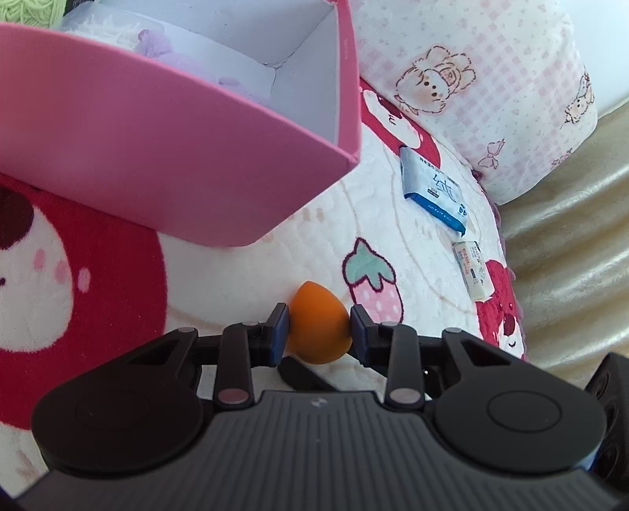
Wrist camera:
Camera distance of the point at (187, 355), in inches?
3.0 in

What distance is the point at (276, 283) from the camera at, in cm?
18.4 cm

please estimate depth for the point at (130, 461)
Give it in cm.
3.4 cm

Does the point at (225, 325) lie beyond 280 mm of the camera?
no

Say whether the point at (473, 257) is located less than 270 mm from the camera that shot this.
no

